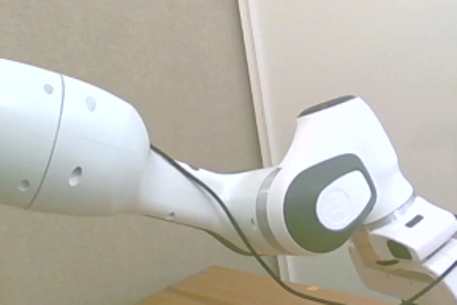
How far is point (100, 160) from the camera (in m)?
0.463
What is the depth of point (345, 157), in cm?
61.1
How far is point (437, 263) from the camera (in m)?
0.625
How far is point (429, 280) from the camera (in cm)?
66.3
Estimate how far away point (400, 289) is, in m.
0.731
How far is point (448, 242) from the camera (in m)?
0.641
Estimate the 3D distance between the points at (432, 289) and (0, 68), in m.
0.459
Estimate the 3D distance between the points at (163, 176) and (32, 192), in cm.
17.0
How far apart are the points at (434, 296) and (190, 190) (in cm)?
28.2
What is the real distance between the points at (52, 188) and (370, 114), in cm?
32.5
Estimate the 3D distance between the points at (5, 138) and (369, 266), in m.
0.459
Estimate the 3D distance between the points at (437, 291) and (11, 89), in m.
0.447
